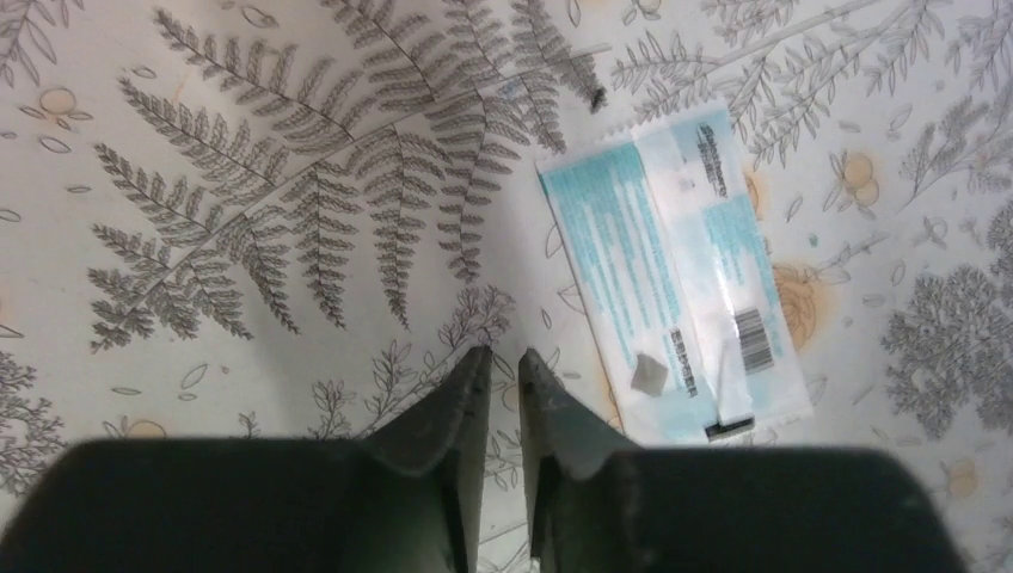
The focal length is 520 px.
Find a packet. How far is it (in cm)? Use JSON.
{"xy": [645, 191], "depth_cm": 15.3}
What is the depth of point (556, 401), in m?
0.099
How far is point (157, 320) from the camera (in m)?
0.139
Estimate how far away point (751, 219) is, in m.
0.158
